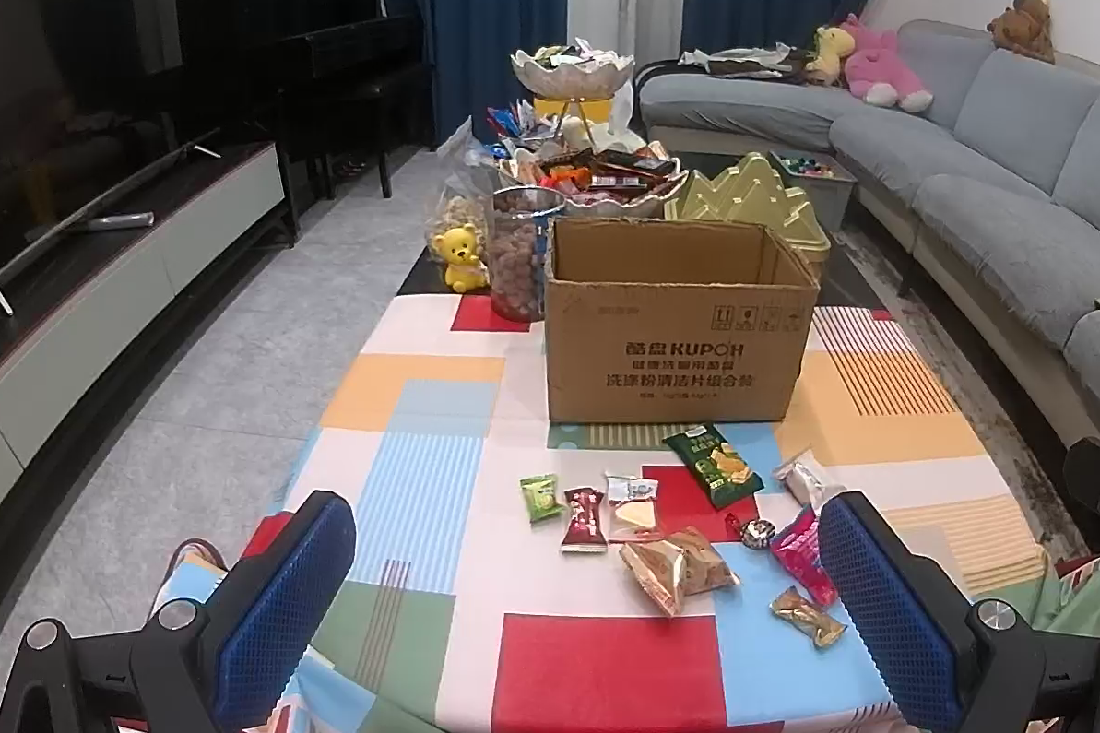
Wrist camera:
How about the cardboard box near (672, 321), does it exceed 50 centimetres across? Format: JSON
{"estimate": false}
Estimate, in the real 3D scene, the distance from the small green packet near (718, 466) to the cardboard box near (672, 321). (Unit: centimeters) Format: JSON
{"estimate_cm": 13.5}
